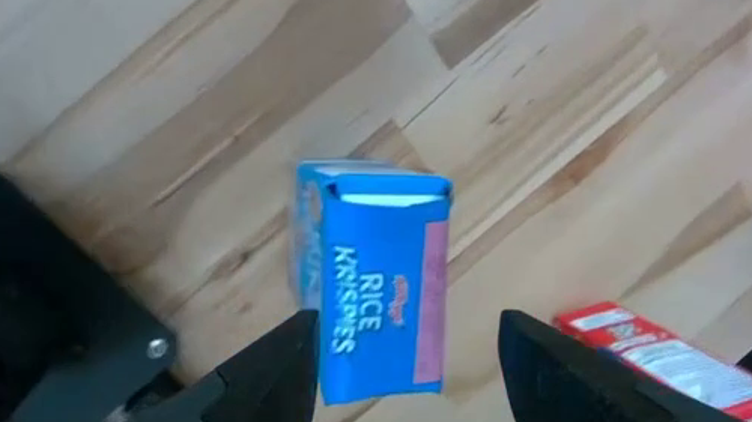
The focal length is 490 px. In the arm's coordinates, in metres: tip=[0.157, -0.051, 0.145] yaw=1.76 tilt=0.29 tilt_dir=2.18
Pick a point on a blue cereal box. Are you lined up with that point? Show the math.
Blue cereal box: at (370, 247)
Going straight down, the gripper lands at: (374, 287)
Error right in the picture ≈ -0.002 m
Error up in the picture ≈ 0.013 m
Picture right, in the arm's axes = (cos(yaw), sin(yaw)) = (cos(1.76), sin(1.76)) = (-0.188, 0.982)
Picture up, in the arm's axes = (-sin(yaw), cos(yaw)) = (-0.982, -0.188)
Move = error right × picture right + error up × picture up = -0.002 × (-0.188, 0.982) + 0.013 × (-0.982, -0.188) = (-0.012, -0.004) m
New position = tip + move = (0.157, -0.051) + (-0.012, -0.004) = (0.145, -0.055) m
Distance to move = √((-0.012)² + (-0.004)²) = 0.013 m
Lined up (within 0.02 m)? 0.013 < 0.02, so yes
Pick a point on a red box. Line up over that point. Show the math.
Red box: at (727, 388)
Going straight down, the gripper lands at: (374, 287)
Error right in the picture ≈ 0.175 m
Error up in the picture ≈ -0.072 m
Picture right, in the arm's axes = (cos(yaw), sin(yaw)) = (cos(1.76), sin(1.76)) = (-0.188, 0.982)
Picture up, in the arm's axes = (-sin(yaw), cos(yaw)) = (-0.982, -0.188)
Move = error right × picture right + error up × picture up = 0.175 × (-0.188, 0.982) + (-0.072) × (-0.982, -0.188) = (0.038, 0.185) m
New position = tip + move = (0.157, -0.051) + (0.038, 0.185) = (0.195, 0.134) m
Distance to move = √(0.038² + 0.185²) = 0.189 m
Lined up already (within 0.02 m)? 0.189 ≥ 0.02, so no
